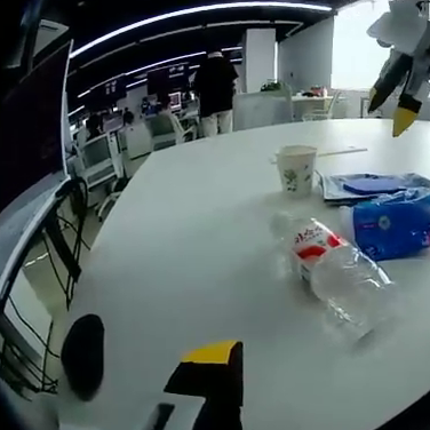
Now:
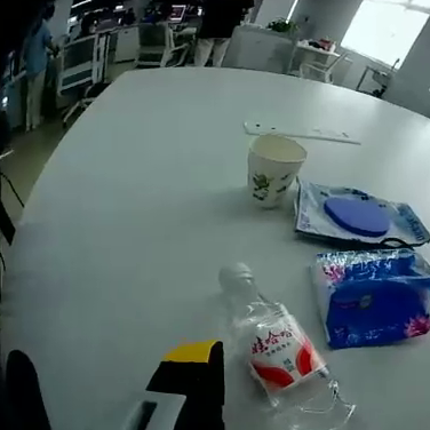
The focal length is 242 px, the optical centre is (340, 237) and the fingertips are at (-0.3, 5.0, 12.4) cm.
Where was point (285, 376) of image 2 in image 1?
[320, 250]
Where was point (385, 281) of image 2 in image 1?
[395, 204]
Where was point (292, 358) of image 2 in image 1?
[324, 239]
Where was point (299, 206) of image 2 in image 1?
[323, 188]
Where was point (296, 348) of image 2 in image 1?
[327, 234]
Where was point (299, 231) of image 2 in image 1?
[327, 200]
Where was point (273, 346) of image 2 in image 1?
[310, 236]
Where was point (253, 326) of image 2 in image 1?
[294, 229]
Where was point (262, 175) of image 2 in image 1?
[290, 169]
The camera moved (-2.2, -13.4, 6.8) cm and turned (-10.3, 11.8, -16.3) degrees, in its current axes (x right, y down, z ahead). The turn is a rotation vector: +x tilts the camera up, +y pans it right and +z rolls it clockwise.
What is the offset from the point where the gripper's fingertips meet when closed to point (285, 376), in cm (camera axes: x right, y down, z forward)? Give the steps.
Match in image 1: (320, 250)
Lens distortion: too large to triangulate
Depth by eye: about 14.2 cm
Right of the camera: about -3.7 cm
Down from the camera: about 9.5 cm
From the fingertips = (right, down, depth) - fingertips = (-3.7, 9.5, 14.2) - (-0.3, 5.0, 12.4) = (-3.4, 4.5, 1.8) cm
Is that point where the fingertips would close? no
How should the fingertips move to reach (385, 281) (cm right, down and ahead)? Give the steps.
Match in image 1: (395, 204)
Lens distortion: small
With the camera's turn undone = (395, 204) rotated by (10.3, -11.8, 16.3) degrees = (359, 170)
Shift in y = 170 - 281 = -111 px
Pixels from centre = 170 - 237 = -67 px
Depth = (focal length * move down - pixels from centre * move ahead) / shift = (242 * (-13.4) - (-67) * 6.8) / (-111) = (-3242.8 - (-455.6)) / (-111) = -2787.2 / (-111) = 25.1 cm
Right of the camera: about 4.8 cm
Down from the camera: about 4.8 cm
From the fingertips = (right, down, depth) - fingertips = (4.8, 4.8, 25.1) - (-0.3, 5.0, 12.4) = (5.1, -0.2, 12.7) cm
Is that point where the fingertips would close? no
